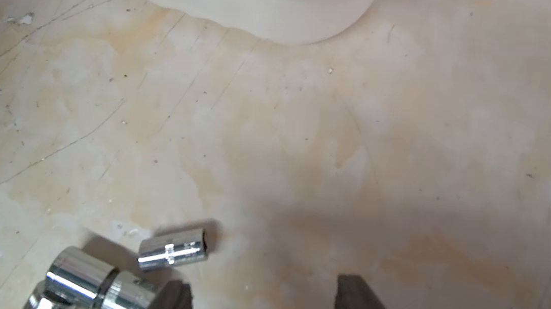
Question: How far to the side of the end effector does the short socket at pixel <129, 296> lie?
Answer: left by 50 mm

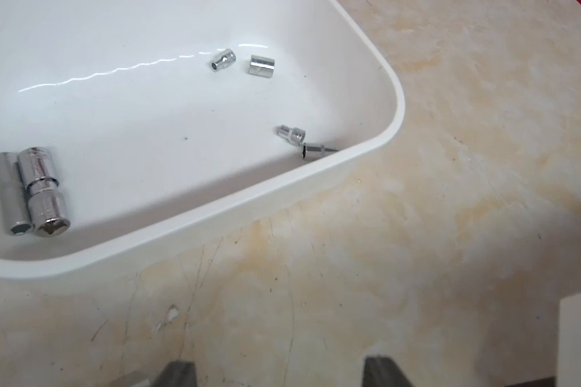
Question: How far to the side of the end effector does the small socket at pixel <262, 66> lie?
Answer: left by 12 mm

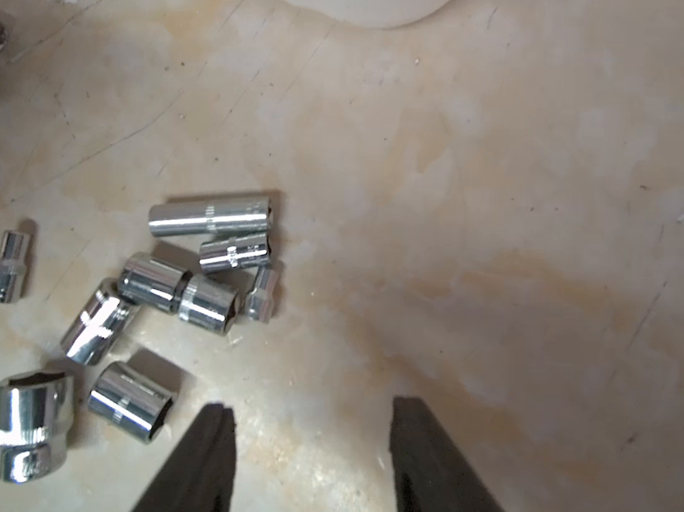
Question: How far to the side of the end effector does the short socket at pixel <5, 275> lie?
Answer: left by 119 mm

